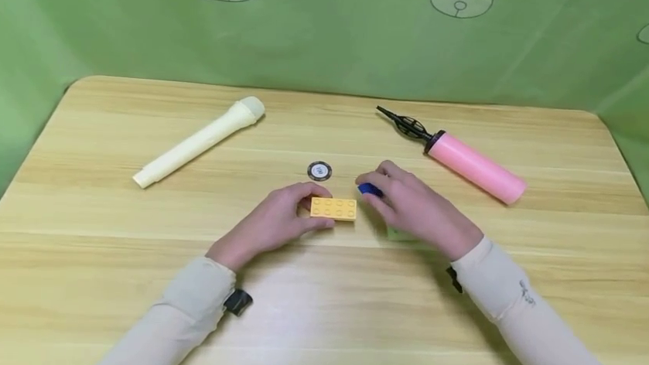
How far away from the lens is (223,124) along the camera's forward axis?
60.2 cm

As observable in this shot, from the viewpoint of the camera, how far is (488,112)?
68.5cm

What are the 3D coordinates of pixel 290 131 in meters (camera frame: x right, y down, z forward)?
(-0.058, -0.099, 0.644)

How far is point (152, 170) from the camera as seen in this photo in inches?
22.20

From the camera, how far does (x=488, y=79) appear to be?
24.85 inches

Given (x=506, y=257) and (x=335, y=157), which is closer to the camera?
(x=506, y=257)

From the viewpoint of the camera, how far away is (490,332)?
0.508 meters

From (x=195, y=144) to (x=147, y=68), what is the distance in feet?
0.591

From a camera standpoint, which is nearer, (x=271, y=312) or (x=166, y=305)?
(x=166, y=305)

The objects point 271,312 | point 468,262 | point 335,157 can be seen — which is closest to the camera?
point 468,262

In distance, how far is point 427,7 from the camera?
1.607ft

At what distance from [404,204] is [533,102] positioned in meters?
0.449

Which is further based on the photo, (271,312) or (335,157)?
(335,157)

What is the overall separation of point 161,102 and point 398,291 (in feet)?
1.687

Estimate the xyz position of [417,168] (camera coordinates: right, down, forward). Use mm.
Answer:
(156, -26, 622)

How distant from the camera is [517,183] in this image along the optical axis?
0.568 meters

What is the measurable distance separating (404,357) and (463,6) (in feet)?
1.684

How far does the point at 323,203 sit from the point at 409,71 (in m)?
0.299

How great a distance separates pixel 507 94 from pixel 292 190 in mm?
467

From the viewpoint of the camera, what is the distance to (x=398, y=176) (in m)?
0.469

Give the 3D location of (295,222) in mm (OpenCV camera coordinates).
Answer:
(-35, 54, 482)

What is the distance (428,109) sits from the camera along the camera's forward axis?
67.5 cm

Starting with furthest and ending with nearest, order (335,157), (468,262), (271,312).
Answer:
(335,157)
(271,312)
(468,262)
